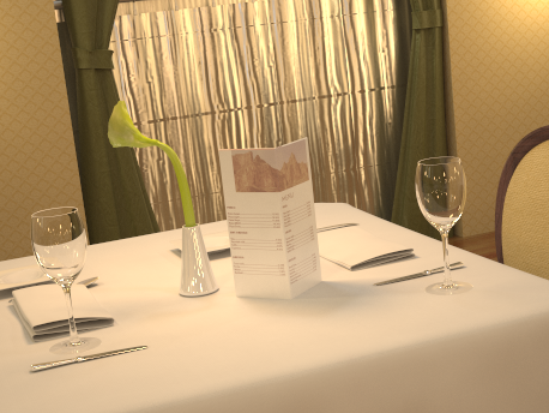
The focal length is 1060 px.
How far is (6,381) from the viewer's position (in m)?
1.64

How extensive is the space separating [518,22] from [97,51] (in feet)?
6.83

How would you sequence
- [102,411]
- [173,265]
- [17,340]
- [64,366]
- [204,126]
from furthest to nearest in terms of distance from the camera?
[204,126]
[173,265]
[17,340]
[64,366]
[102,411]

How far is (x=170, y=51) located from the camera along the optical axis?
481 cm

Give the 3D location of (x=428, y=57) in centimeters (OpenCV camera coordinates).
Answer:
(74, -72, 512)

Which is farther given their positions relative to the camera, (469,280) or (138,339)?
(469,280)

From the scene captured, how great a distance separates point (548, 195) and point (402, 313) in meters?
0.71

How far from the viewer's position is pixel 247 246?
192 cm

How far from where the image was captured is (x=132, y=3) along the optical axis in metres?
4.77

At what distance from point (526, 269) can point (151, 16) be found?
9.28 feet

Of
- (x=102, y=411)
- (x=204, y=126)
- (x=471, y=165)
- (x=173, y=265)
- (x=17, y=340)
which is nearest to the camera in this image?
(x=102, y=411)

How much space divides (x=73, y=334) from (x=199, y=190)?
320 cm

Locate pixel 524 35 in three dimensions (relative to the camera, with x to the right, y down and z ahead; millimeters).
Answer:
(1239, -846, 5243)

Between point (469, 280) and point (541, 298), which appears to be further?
point (469, 280)

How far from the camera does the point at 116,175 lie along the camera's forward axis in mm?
4663

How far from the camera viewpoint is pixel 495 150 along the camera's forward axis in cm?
528

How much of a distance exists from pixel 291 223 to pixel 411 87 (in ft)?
11.0

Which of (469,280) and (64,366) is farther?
(469,280)

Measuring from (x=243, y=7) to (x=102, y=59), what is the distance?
75cm

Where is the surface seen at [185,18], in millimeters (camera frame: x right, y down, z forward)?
(-401, -845, 4820)

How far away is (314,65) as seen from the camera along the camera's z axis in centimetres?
508

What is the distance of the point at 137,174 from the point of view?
4690mm

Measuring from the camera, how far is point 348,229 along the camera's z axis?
2.29 meters
